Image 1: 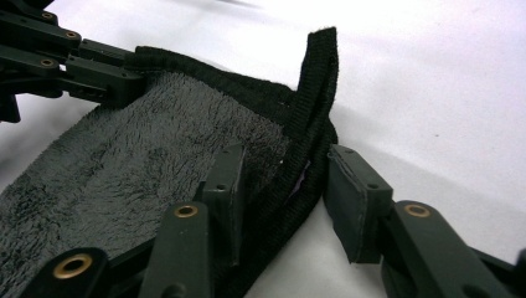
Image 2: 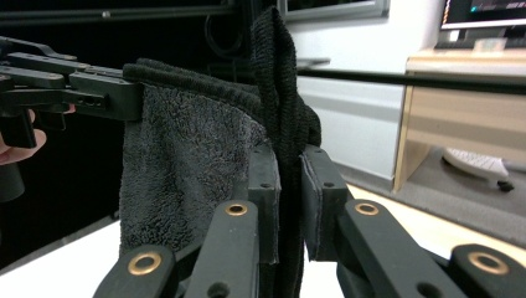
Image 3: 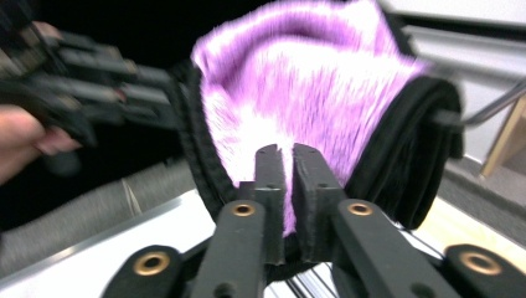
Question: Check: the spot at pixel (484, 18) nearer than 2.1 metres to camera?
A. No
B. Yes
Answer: B.

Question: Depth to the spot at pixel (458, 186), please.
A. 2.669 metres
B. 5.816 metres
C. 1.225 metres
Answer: C.

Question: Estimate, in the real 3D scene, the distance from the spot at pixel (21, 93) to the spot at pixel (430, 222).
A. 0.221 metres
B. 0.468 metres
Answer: B.

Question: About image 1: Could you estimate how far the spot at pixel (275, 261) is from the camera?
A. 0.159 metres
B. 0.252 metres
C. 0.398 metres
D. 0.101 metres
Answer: D.

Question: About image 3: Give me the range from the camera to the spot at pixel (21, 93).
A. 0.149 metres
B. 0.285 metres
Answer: A.

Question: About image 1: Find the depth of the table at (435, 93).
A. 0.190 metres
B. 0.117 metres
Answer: B.

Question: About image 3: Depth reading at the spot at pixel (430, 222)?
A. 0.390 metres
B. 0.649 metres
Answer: A.

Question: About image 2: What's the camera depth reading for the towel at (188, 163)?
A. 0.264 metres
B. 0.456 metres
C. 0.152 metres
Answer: C.

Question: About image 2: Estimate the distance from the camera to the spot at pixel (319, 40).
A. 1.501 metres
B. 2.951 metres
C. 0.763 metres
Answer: A.

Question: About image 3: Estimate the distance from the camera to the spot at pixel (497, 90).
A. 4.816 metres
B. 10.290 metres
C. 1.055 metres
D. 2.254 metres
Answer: C.

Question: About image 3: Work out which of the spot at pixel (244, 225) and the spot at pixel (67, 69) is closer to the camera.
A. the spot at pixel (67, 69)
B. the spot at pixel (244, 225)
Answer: B.

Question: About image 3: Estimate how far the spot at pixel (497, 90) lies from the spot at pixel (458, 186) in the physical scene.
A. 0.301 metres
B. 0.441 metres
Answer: B.

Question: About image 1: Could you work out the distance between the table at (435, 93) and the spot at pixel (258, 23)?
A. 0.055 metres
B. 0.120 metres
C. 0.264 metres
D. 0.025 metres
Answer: B.

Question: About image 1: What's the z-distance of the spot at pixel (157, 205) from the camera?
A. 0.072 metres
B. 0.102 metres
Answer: B.

